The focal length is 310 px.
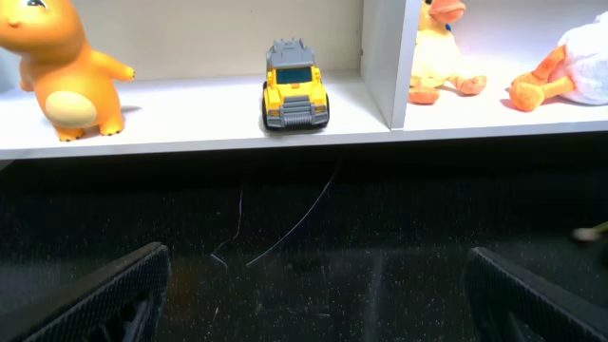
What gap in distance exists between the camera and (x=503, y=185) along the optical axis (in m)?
0.366

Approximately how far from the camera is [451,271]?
0.271 meters

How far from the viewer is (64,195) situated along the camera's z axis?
0.396 meters

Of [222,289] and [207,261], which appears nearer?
[222,289]

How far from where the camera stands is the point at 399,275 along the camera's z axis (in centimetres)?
27.0

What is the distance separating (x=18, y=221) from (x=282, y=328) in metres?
0.343

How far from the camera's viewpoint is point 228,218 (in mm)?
343

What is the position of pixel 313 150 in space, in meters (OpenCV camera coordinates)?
(0.023, -0.031, 0.451)

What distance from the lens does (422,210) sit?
1.112 ft

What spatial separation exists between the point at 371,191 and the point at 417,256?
10.4cm

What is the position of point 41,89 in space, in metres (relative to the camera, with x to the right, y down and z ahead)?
(-0.231, -0.074, 0.276)

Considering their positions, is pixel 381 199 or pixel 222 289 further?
pixel 381 199

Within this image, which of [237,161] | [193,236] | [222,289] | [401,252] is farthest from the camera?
[237,161]

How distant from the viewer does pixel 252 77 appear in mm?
440

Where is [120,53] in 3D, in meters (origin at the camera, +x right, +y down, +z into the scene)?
(-0.253, -0.169, 0.436)

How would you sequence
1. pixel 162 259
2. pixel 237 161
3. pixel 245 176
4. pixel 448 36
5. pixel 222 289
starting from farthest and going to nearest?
1. pixel 237 161
2. pixel 245 176
3. pixel 448 36
4. pixel 222 289
5. pixel 162 259

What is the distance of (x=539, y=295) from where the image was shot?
2.64 inches

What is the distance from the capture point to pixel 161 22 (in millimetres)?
413

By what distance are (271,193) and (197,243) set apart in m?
0.106

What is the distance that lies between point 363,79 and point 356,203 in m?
0.167

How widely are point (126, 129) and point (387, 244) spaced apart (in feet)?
0.957

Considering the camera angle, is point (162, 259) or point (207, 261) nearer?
point (162, 259)

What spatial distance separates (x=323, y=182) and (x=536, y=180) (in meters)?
0.258
